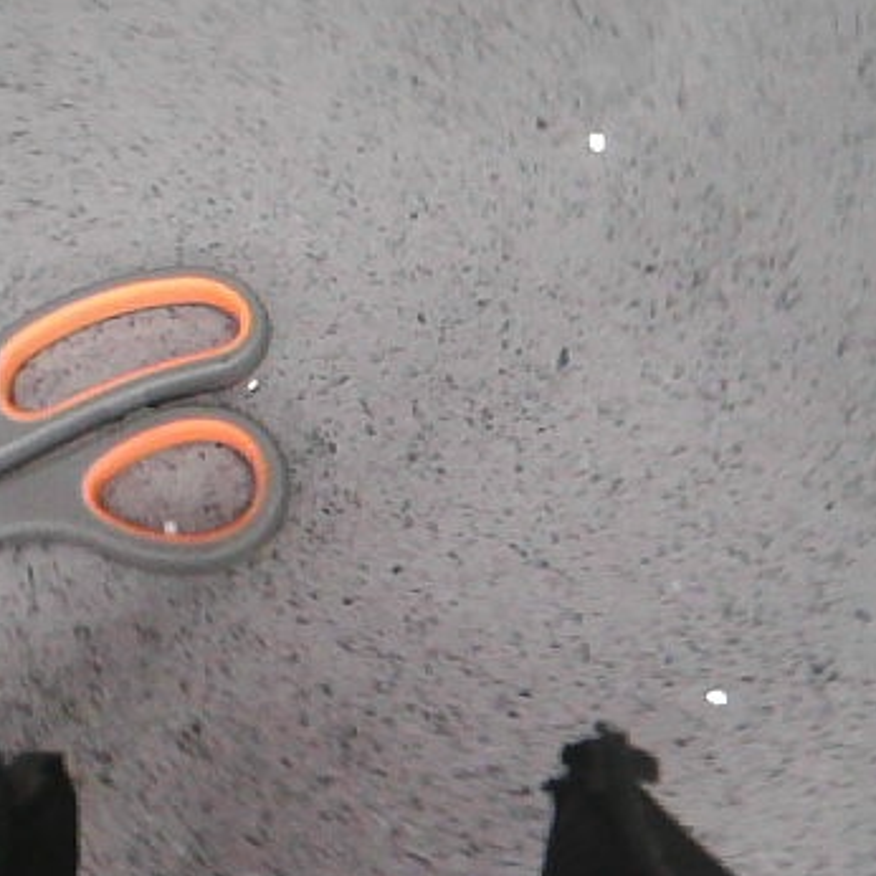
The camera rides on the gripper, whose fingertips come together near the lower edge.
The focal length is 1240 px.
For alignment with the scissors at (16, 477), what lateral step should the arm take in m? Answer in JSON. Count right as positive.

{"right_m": -0.069}

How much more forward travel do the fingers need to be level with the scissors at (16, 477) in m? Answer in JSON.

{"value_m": 0.183}

